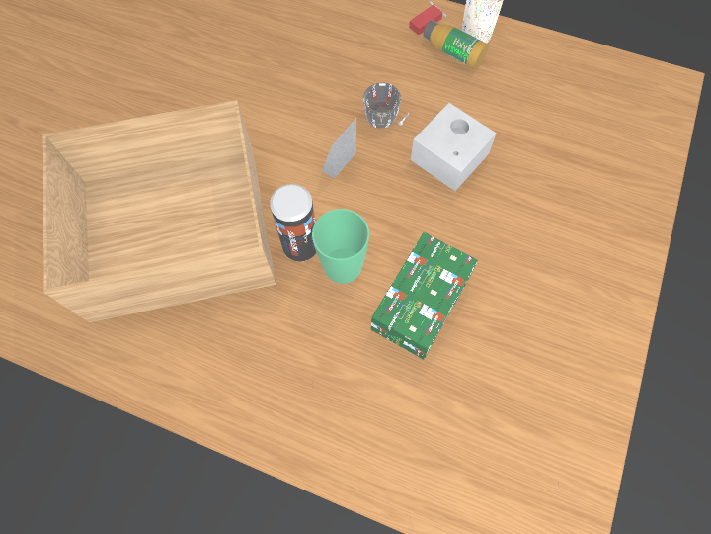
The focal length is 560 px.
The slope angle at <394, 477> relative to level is 0 deg.
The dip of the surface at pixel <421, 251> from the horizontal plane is 0 deg.
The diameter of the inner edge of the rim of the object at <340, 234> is 3 inches.
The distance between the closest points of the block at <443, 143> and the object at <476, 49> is 4 inches.
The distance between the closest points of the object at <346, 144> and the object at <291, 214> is 4 inches.
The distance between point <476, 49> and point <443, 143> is 8 inches.
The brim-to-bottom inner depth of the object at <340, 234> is 4 inches.
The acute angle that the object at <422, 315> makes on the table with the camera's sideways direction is 59 deg.
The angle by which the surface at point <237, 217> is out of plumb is 90 deg.
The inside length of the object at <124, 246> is 10 inches.
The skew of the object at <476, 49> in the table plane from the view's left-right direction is 36 deg.
